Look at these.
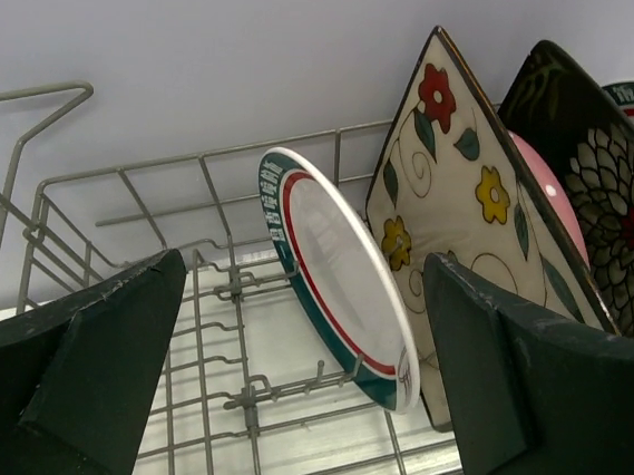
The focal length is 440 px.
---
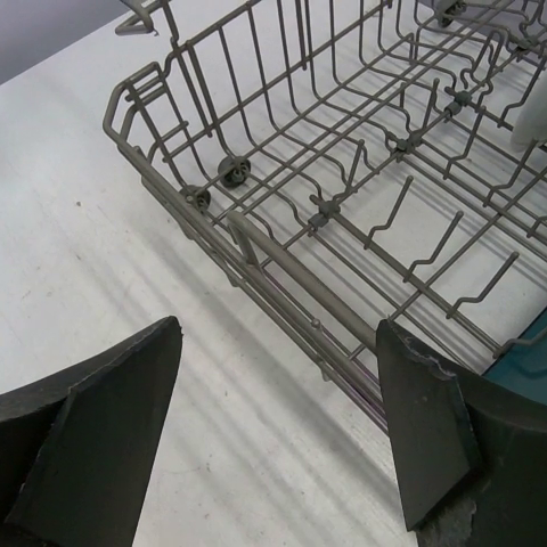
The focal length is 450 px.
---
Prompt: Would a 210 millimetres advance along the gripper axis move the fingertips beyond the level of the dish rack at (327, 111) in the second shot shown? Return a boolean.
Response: False

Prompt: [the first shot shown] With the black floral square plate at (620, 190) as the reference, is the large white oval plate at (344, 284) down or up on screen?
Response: Down.

